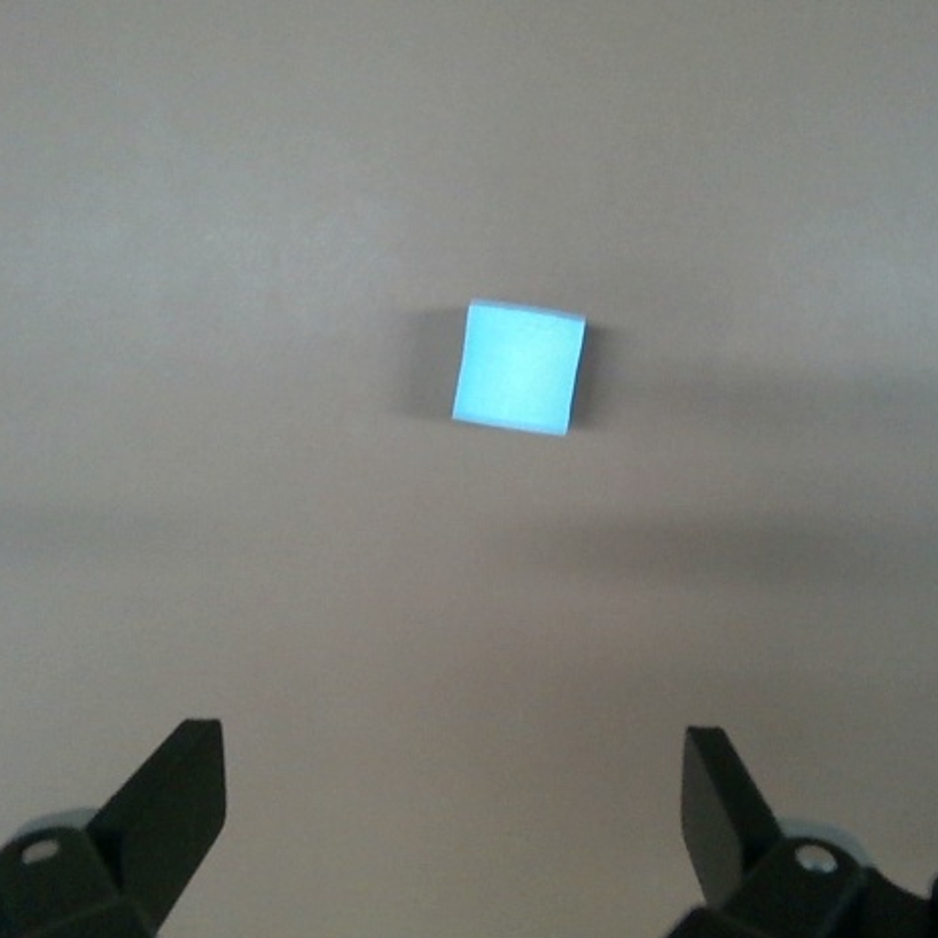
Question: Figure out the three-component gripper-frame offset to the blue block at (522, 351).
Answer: right 1.9 cm / up 10.4 cm / forward 24.0 cm

